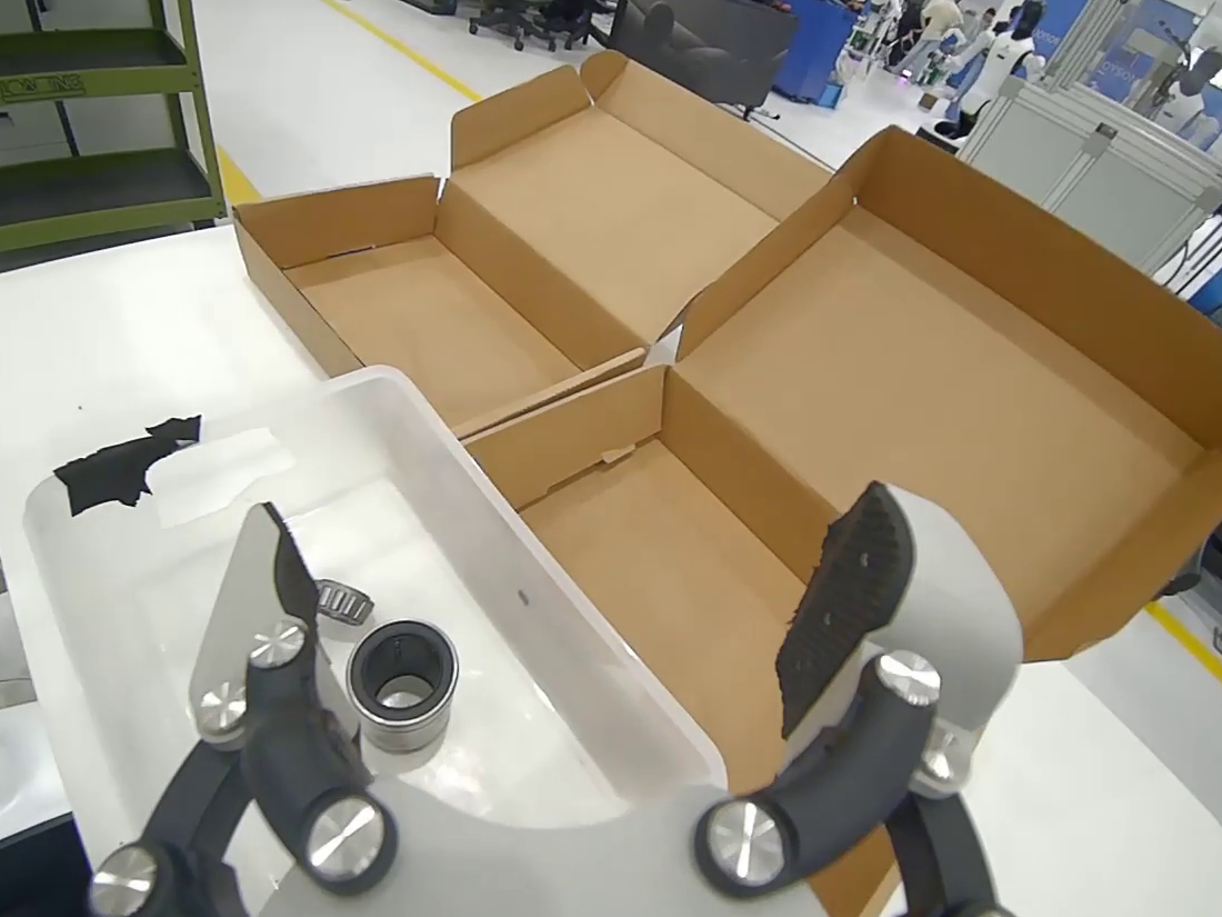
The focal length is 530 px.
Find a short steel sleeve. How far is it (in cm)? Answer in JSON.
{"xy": [404, 685], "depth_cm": 28.9}
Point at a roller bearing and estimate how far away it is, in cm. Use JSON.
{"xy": [342, 600], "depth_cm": 29.5}
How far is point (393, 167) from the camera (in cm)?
180.7
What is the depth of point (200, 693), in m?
0.081
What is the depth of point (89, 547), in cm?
26.6
